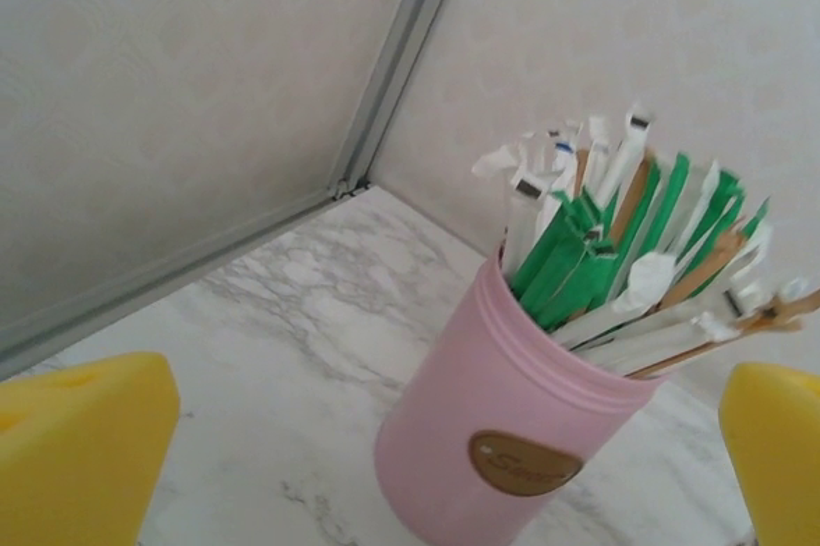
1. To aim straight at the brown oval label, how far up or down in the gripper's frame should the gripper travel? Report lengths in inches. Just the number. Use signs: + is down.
+6.0
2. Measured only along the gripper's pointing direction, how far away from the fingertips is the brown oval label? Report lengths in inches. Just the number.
3.8
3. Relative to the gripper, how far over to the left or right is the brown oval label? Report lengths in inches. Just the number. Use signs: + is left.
-1.4
